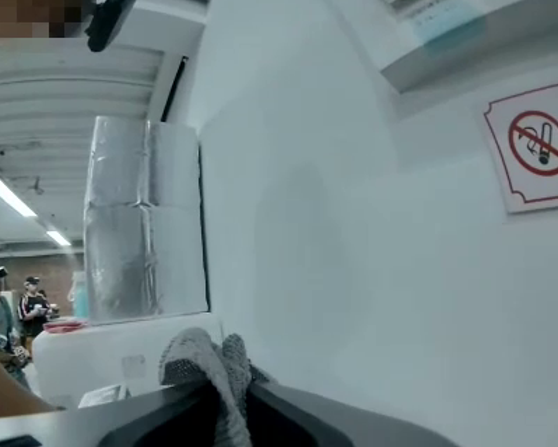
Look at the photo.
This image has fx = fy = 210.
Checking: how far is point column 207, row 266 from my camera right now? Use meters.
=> 0.64 meters
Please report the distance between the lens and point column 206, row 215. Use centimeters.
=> 68 centimeters
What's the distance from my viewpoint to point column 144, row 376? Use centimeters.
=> 36 centimeters
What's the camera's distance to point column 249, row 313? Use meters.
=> 0.44 meters
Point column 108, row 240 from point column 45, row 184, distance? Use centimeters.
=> 287 centimeters
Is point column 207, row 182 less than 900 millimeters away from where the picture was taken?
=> yes
